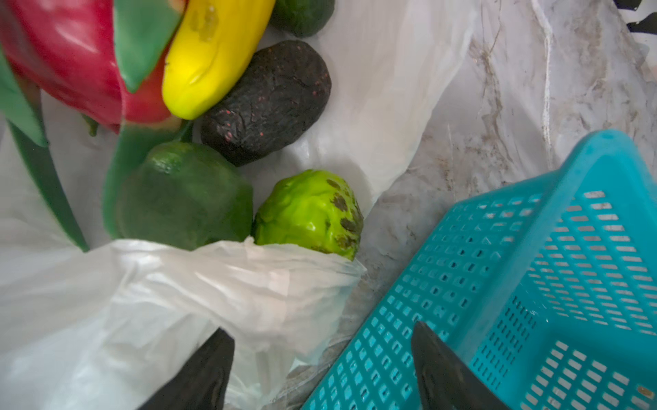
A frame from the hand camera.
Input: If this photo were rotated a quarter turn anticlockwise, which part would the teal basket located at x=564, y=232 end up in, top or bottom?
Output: Top.
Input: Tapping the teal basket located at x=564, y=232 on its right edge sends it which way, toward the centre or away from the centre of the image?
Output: Toward the centre.
